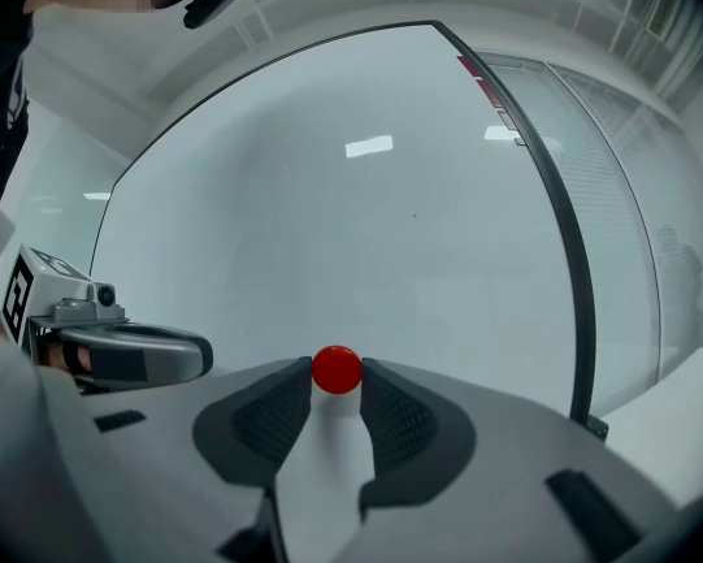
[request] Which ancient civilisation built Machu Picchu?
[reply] Machu Picchu was built by the Inca civilisation in the 15th century.
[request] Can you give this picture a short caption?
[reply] A robot gripper holds a small red disc in front of a whiteboard.
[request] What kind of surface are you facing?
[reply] A dark-framed whiteboard
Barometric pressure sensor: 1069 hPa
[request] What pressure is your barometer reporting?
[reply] My barometer is reporting 1069 hPa.
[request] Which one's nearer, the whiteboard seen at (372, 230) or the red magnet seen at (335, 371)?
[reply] the red magnet
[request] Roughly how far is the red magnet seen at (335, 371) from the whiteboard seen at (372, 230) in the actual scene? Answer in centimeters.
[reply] 10.4 cm
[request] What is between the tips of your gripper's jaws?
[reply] A round red object
